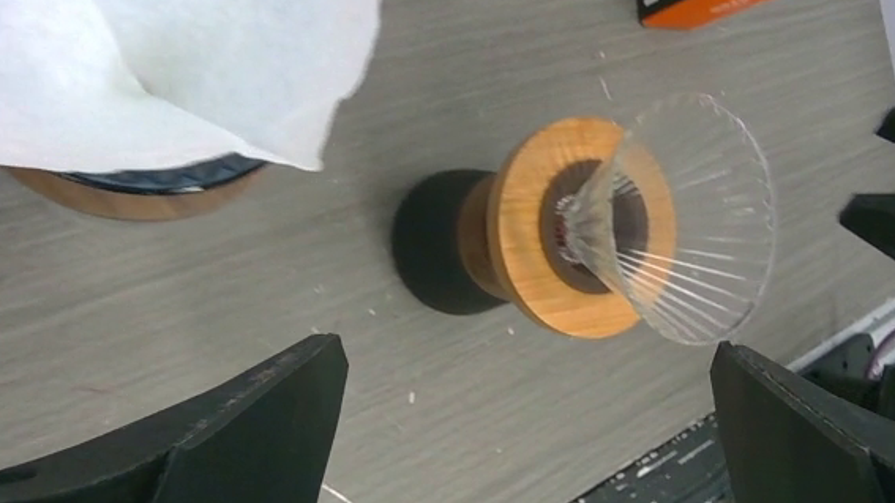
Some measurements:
<question>Work out how far left or right the white paper coffee filter at (134,18) is from the claw. Answer in m. Round it. Format: JSON Use signs: + is left.</question>
<answer>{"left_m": 0.12}</answer>
<question>How much reach is still needed along the approach axis to get level with the white paper coffee filter at (134,18), in m? Round it. Format: JSON</question>
<answer>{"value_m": 0.11}</answer>
